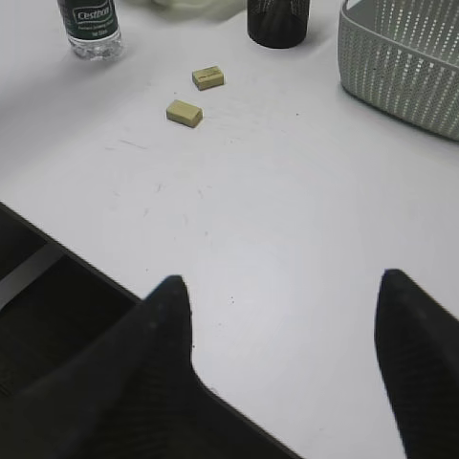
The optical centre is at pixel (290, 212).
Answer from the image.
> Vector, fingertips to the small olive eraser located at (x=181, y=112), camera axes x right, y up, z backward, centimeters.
(-11.4, 13.1, -37.2)
